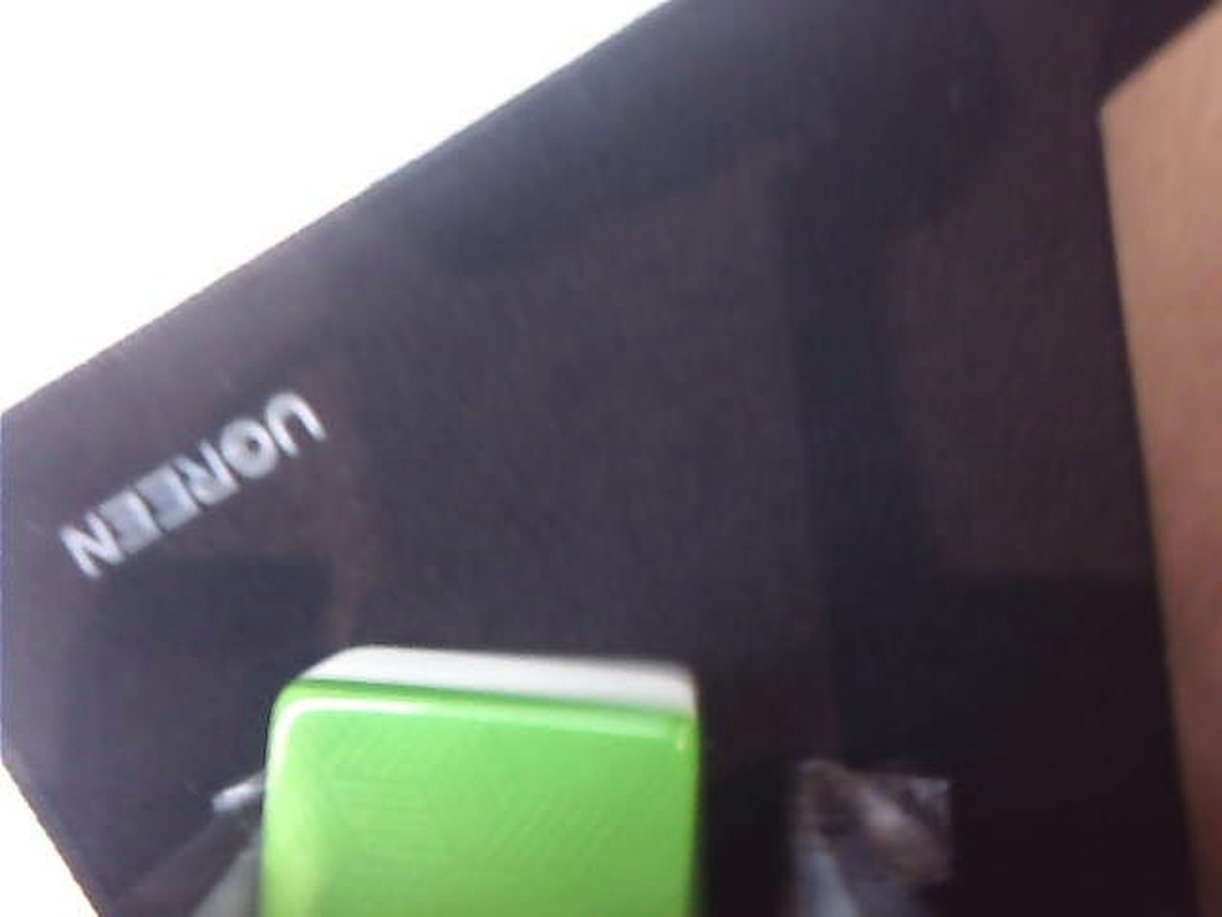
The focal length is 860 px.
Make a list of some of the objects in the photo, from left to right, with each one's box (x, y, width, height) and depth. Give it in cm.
- black Ugreen box: [2, 0, 1191, 917], 10.7 cm
- green and white cube: [260, 648, 439, 269], 8.4 cm

